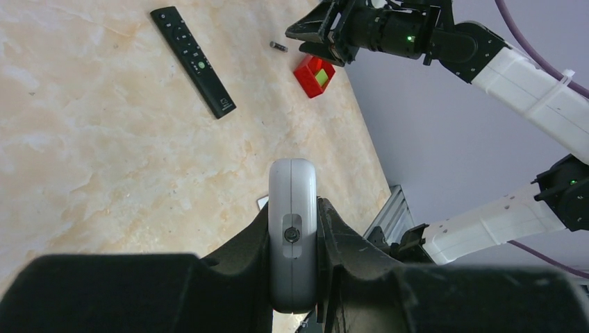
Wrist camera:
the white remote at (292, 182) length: 51 mm
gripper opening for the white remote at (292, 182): 15 mm
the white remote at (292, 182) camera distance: 104 mm
